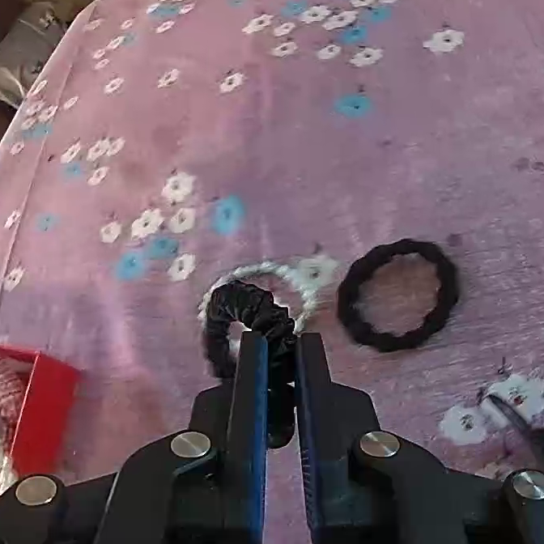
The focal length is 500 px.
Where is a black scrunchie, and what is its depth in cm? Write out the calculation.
Pixel: (359, 273)
Endpoints: (349, 334), (446, 256)
Size in pixels = √((446 − 349)² + (334 − 256)²) = 124 px
Physical size ≈ 5.8 cm
Distance from the camera = focal length × physical size / size in pixels = 500 × 5.8 / 124 = 23.4 cm
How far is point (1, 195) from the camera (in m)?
0.47
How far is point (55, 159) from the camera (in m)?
0.46
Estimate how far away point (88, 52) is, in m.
0.56
